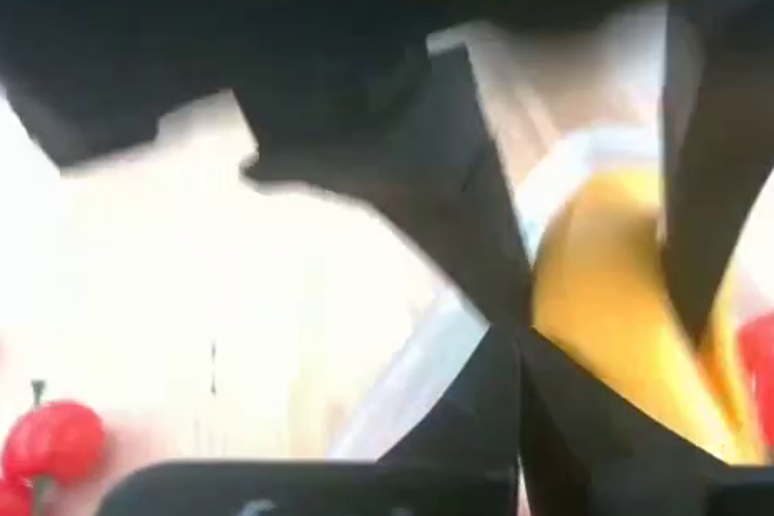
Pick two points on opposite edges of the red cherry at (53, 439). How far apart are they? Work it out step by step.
Actual size ≈ 2.3 cm
Opposite edges: (51, 477), (56, 401)
Size in pixels = √((56 − 51)² + (477 − 401)²) = 76 px
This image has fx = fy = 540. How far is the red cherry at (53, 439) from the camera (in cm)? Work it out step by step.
Depth = focal length × actual size ÷ size in pixels = 540 × 2.3 ÷ 76 = 16.3 cm
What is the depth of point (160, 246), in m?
0.240
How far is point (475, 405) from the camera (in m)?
0.073
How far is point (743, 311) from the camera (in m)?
0.220
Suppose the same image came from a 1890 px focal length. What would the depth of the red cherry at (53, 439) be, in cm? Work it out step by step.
Depth = focal length × actual size ÷ size in pixels = 1890 × 2.3 ÷ 76 = 57.2 cm
